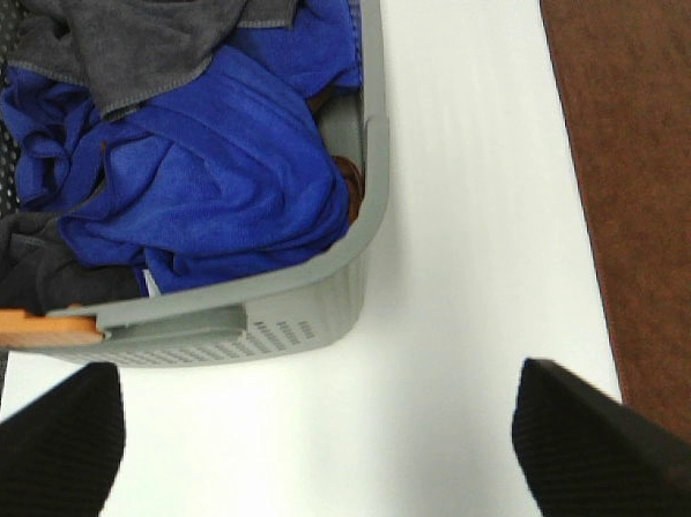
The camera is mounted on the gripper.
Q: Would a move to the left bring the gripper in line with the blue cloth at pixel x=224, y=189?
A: Yes.
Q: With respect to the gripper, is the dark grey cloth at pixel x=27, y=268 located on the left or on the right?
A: Going by the photo, left.
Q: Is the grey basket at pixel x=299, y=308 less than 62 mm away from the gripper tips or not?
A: No.
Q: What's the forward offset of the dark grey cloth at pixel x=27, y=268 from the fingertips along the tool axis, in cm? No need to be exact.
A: About 23 cm along the axis.
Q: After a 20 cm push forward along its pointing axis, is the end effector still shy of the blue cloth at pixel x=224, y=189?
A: Yes.
